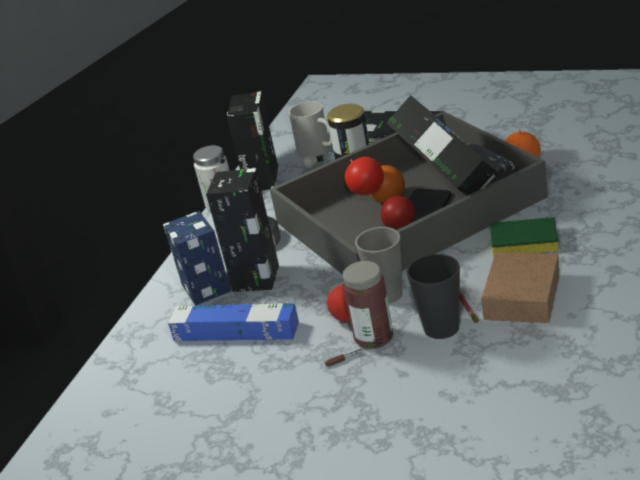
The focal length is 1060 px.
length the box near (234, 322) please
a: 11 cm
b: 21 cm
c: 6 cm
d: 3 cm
b

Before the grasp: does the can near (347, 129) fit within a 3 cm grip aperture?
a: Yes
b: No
b

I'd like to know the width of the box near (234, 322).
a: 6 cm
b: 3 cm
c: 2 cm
a

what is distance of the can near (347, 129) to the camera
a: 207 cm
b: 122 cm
a

